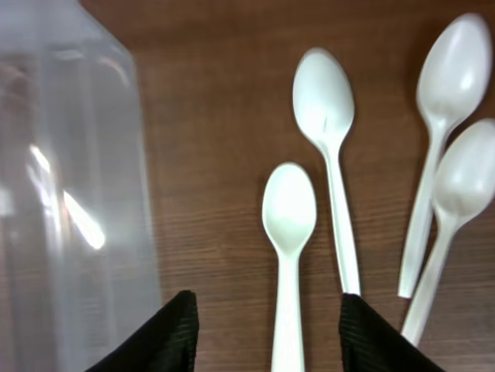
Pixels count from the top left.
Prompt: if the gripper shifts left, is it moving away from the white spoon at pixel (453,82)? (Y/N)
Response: Y

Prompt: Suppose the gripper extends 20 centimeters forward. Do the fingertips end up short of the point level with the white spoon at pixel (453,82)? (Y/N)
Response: N

